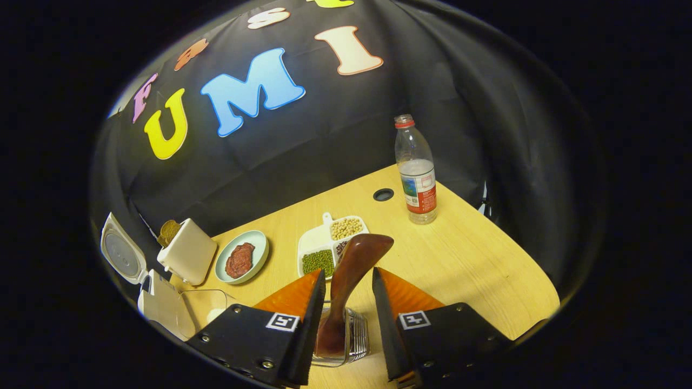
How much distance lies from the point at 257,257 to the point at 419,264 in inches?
14.41

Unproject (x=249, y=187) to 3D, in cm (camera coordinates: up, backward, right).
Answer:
(4.0, -56.7, -35.9)

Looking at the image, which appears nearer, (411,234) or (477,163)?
(411,234)

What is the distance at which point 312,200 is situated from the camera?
539mm

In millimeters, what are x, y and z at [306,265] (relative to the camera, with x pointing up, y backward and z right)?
(-145, -300, -78)

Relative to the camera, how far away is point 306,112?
1.561 feet

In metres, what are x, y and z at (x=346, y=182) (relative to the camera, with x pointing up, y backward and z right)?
(0.059, -0.609, -0.002)

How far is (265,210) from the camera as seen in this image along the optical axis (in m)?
0.622

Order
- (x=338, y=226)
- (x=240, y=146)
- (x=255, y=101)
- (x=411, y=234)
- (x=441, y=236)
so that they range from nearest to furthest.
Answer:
(x=441, y=236), (x=411, y=234), (x=338, y=226), (x=255, y=101), (x=240, y=146)

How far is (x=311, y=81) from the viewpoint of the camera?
1.395ft

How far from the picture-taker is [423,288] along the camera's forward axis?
7.57 inches

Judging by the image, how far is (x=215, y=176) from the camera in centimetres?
51.9

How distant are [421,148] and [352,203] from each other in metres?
0.251

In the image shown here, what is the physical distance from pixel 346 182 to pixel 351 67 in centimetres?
46.4

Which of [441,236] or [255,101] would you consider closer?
[441,236]

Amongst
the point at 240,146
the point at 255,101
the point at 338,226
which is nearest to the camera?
the point at 338,226

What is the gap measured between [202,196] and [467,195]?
1050mm

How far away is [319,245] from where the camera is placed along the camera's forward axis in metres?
0.330

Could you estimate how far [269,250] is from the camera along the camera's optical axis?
1.279 feet

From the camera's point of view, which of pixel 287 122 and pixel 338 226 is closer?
pixel 338 226

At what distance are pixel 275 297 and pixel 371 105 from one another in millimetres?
587

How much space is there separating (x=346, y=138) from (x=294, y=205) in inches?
11.81

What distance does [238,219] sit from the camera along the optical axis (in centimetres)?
62.6
